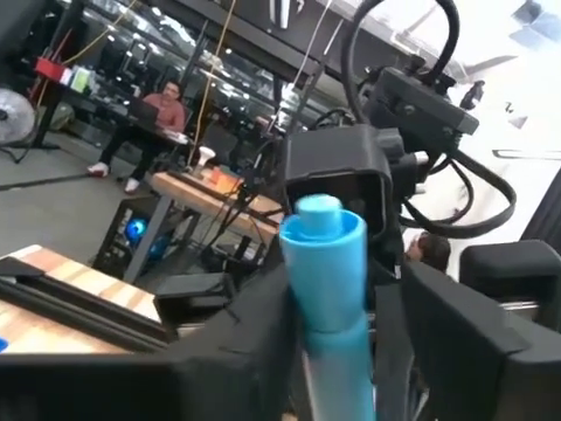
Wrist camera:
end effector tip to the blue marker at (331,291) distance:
30 mm
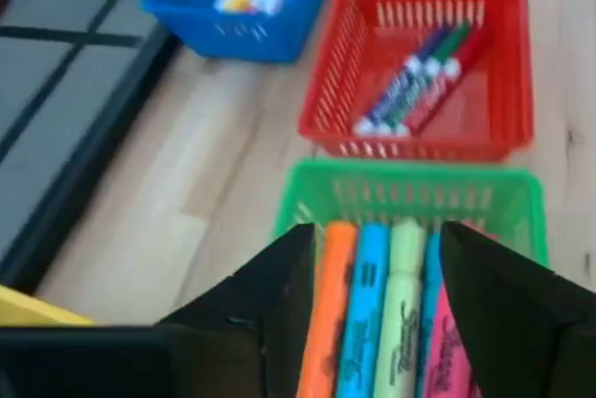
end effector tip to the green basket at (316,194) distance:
105 mm
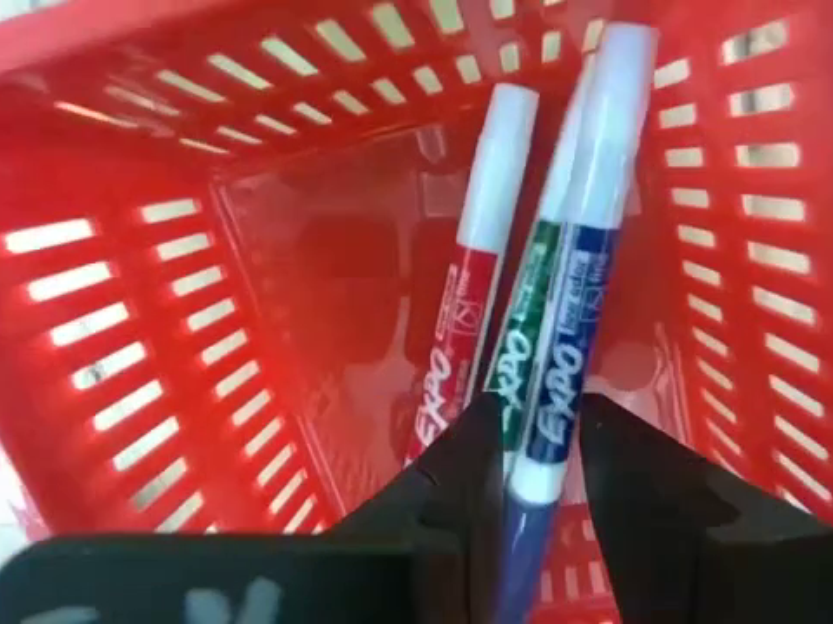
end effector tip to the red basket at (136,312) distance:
74 mm
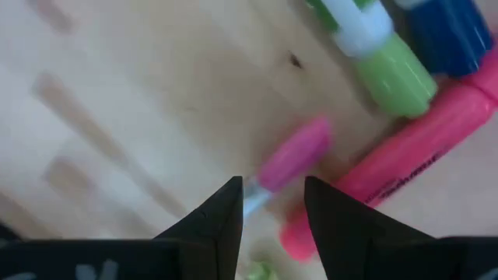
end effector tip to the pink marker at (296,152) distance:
17 mm
